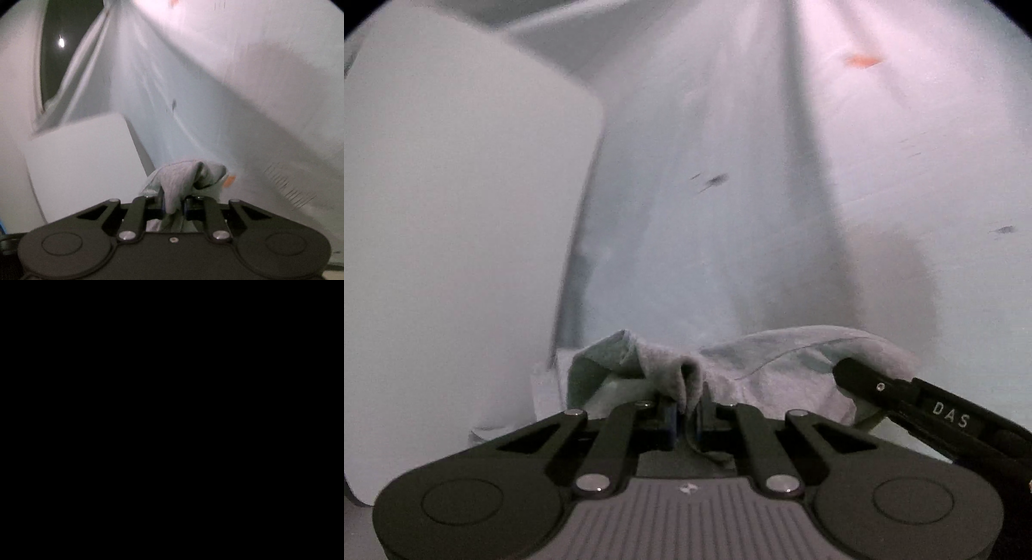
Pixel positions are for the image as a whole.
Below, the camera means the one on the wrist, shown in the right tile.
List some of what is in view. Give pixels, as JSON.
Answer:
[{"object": "grey garment", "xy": [773, 361]}]

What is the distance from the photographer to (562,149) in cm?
47.6

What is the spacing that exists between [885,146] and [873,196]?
9.7 centimetres

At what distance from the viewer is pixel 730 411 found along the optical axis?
99 mm

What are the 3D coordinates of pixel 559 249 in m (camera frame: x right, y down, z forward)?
(-0.243, -0.103, 0.565)

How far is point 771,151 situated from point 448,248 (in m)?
0.514

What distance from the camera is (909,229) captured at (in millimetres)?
389

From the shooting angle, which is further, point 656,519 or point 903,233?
point 903,233

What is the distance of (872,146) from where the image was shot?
0.401 m

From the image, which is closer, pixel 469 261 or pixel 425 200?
pixel 425 200

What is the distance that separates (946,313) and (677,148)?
1.736 feet

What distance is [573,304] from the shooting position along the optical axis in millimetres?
619

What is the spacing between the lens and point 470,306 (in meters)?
0.400

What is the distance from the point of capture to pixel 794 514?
47mm

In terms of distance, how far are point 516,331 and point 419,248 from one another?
24.7 centimetres

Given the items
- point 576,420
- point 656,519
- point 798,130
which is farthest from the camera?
point 798,130

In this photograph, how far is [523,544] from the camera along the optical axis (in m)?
0.036

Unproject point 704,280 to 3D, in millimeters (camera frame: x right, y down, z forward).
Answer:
(27, -40, 527)
